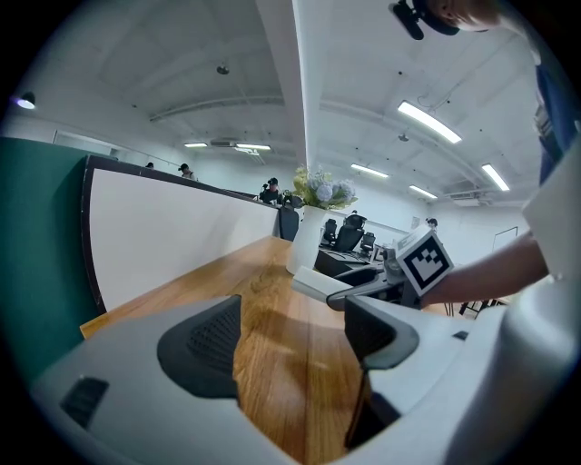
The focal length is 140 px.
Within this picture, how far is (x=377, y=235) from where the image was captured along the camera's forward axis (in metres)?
4.854

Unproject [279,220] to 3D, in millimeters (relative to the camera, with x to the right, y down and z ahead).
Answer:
(-110, -95, 1128)

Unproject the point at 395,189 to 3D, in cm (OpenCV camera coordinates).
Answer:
(410.0, -169.3, 460.6)

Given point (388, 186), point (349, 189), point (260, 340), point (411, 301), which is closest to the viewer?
point (411, 301)

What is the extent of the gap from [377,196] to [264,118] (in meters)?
4.693

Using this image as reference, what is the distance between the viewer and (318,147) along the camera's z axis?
4122 millimetres

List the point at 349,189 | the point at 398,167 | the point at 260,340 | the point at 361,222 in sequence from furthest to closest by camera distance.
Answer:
the point at 398,167
the point at 361,222
the point at 349,189
the point at 260,340

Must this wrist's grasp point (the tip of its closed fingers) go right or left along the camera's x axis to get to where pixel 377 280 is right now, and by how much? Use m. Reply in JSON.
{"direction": "right", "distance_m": 0.122}

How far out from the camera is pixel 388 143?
113.22 inches

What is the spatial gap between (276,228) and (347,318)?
3.573 feet

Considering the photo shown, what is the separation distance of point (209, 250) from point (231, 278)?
10.9cm

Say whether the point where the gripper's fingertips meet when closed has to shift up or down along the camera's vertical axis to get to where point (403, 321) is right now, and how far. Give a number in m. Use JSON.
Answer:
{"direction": "up", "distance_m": 0.019}

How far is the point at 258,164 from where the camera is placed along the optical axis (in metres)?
5.149

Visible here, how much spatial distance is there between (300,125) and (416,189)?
5381mm

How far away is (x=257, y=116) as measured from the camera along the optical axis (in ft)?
9.965

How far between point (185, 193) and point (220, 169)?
626.3 cm

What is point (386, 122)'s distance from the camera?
215.0 cm

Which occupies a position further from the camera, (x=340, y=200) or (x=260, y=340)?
(x=340, y=200)

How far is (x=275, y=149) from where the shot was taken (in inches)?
185.70

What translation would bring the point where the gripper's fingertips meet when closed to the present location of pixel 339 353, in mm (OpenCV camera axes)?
(71, 150, 67)

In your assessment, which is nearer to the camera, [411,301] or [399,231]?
[411,301]

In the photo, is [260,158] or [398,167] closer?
[398,167]

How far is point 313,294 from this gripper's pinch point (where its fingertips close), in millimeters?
127

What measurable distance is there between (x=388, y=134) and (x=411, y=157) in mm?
1204

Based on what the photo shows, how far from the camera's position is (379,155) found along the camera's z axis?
3539 millimetres

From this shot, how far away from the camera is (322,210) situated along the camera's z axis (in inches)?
16.82

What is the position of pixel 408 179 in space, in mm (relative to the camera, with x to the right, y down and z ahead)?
(4361, -1980, 4099)
